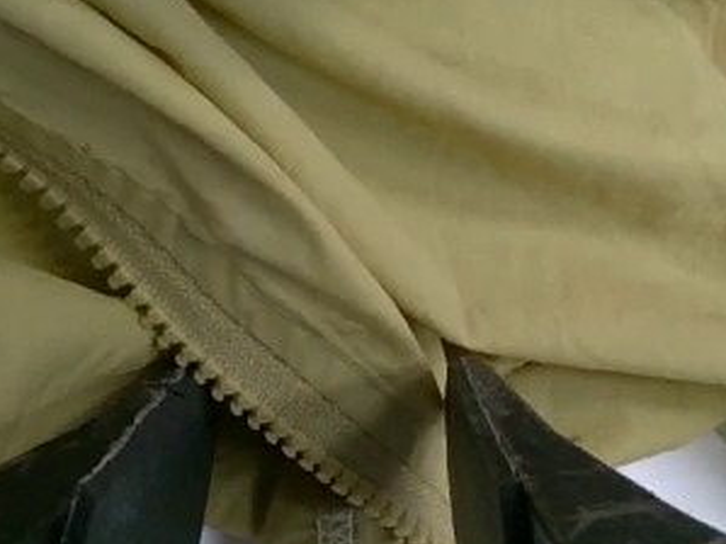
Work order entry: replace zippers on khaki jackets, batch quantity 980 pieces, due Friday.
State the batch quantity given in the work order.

980 pieces

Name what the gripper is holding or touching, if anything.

Yellowish-tan cloth with a zipper

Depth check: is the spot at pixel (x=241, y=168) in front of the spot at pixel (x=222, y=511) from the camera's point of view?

yep

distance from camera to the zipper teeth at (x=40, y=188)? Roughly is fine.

roughly 5 inches

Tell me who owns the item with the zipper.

The photo can't show who owns it.

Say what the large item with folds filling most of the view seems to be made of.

Woven fabric

